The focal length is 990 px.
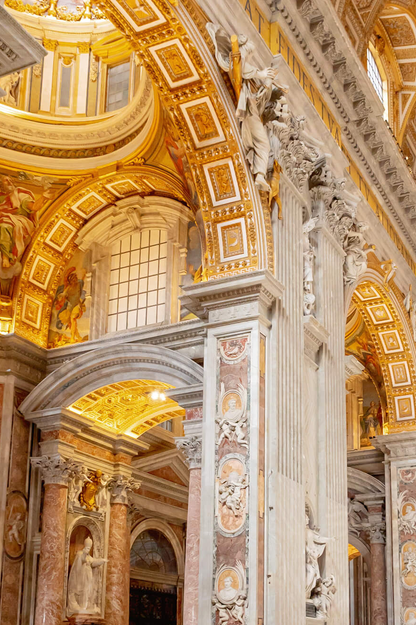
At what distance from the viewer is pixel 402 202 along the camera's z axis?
1870 centimetres

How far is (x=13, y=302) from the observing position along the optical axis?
1651 cm

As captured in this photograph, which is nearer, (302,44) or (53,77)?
(302,44)

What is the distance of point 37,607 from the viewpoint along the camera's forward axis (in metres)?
15.3

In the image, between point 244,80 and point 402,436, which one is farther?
point 402,436

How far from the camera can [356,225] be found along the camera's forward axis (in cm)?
1473

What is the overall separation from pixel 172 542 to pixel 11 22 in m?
17.3

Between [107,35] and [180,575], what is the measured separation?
11968 millimetres

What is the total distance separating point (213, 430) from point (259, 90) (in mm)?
3909

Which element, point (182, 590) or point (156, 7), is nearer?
point (156, 7)

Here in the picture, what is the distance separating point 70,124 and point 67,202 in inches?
54.3

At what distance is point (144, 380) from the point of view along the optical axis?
620 inches

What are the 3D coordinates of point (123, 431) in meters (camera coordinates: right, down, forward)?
(-1.51, 2.13, 17.80)

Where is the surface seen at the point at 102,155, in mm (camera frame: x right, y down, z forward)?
(-1737, -2587, 16379)

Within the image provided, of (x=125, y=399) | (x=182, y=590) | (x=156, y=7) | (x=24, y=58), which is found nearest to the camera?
(x=24, y=58)

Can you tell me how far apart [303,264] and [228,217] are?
1604mm

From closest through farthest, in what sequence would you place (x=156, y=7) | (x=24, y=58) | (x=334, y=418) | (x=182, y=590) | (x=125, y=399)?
(x=24, y=58) → (x=156, y=7) → (x=334, y=418) → (x=125, y=399) → (x=182, y=590)

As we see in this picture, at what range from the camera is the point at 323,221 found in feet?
44.6

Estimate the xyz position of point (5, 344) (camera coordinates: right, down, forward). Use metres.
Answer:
(-3.25, 0.51, 16.07)

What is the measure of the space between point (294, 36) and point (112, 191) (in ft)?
16.1

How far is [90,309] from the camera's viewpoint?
1721cm

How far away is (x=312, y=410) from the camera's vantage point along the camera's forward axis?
1298 centimetres

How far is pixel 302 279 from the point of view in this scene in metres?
12.7
